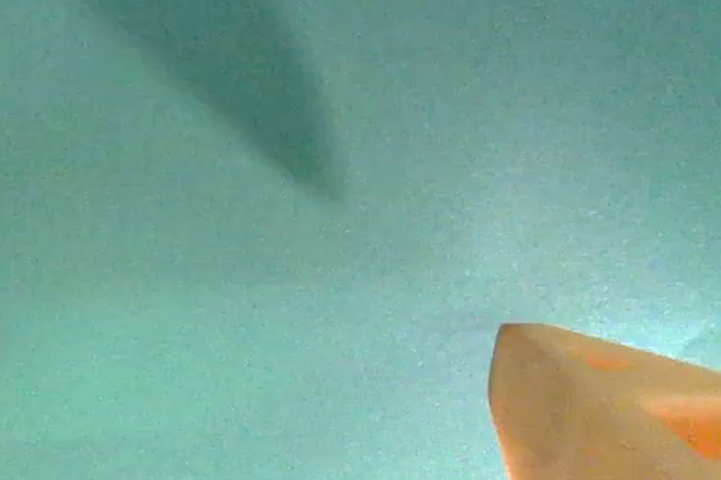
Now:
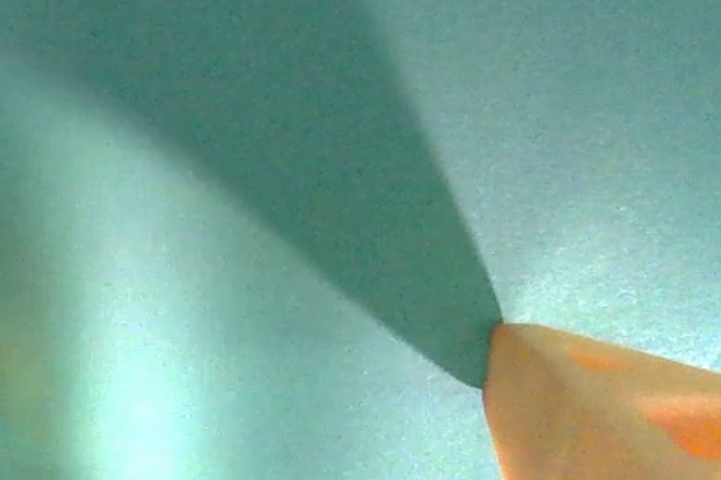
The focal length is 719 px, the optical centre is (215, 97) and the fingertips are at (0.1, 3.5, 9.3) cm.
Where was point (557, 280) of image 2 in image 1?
[535, 277]
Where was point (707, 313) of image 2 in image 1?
[672, 308]
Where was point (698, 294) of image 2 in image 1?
[663, 291]
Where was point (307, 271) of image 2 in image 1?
[308, 264]
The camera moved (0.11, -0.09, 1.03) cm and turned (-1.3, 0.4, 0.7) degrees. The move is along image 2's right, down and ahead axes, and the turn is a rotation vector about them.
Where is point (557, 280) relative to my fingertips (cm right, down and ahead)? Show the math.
Match in image 1: (535, 277)
Lens distortion: small
Without the rotation = (535, 277) rotated by (1.3, -0.4, -0.7) degrees = (529, 255)
Parallax in x = 529 − 557 = -28 px
Pixels from centre = 529 − 215 = 314 px
Depth = (focal length × move right − pixels from centre × move ahead) ÷ parallax = (719 × 0.11 − 314 × 1.03) ÷ (-28) = (79.09 − 323.42) ÷ (-28) = -244.33 ÷ (-28) = 8.7 cm
Right of the camera = (x − centre x) × depth ÷ focal length = (557 − 215) × 8.7 ÷ 719 = 4.1 cm
Down from the camera = (y − centre y) × depth ÷ focal length = (280 − 97) × 8.7 ÷ 719 = 2.2 cm
From the fingertips = (right, down, depth) − fingertips = (4.1, 2.2, 8.7) − (0.1, 3.5, 9.3) = (4.0, -1.3, -0.6) cm
Between the fingers? maybe
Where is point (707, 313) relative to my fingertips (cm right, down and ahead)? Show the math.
Match in image 1: (672, 308)
Lens distortion: small
Without the rotation = (672, 308) rotated by (1.3, -0.4, -0.7) degrees = (665, 284)
Parallax in x = 665 − 707 = -42 px
Pixels from centre = 665 − 215 = 450 px
Depth = (focal length × move right − pixels from centre × move ahead) ÷ parallax = (719 × 0.11 − 450 × 1.03) ÷ (-42) = (79.09 − 463.5) ÷ (-42) = -384.41 ÷ (-42) = 9.2 cm
Right of the camera = (x − centre x) × depth ÷ focal length = (707 − 215) × 9.2 ÷ 719 = 6.3 cm
Down from the camera = (y − centre y) × depth ÷ focal length = (313 − 97) × 9.2 ÷ 719 = 2.8 cm
From the fingertips = (right, down, depth) − fingertips = (6.3, 2.8, 9.2) − (0.1, 3.5, 9.3) = (6.2, -0.7, -0.1) cm
Between the fingers? no
